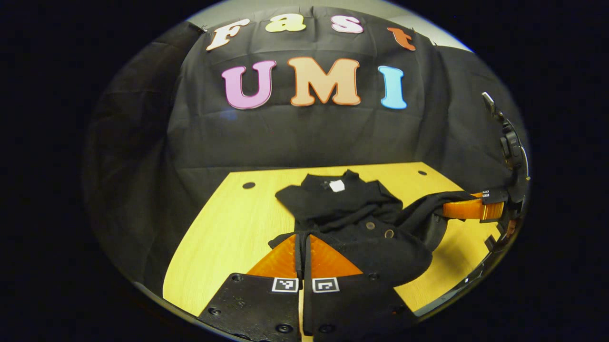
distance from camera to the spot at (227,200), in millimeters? 437 millimeters
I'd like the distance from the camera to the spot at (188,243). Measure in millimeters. 254 millimeters
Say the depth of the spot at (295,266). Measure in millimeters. 83 millimeters
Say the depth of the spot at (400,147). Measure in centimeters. 71.9 centimeters
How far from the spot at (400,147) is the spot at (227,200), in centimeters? 88.3 centimeters
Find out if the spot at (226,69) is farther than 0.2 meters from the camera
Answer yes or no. Yes
